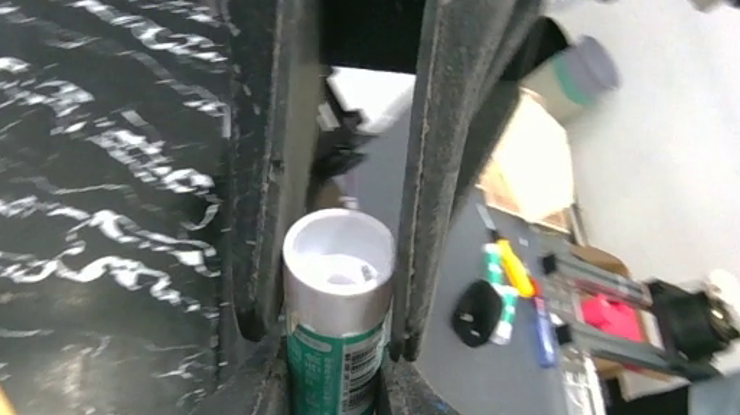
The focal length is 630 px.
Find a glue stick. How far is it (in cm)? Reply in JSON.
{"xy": [338, 250], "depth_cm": 10.9}
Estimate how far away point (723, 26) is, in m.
2.39
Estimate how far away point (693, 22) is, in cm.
248.2
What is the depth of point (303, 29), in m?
0.10
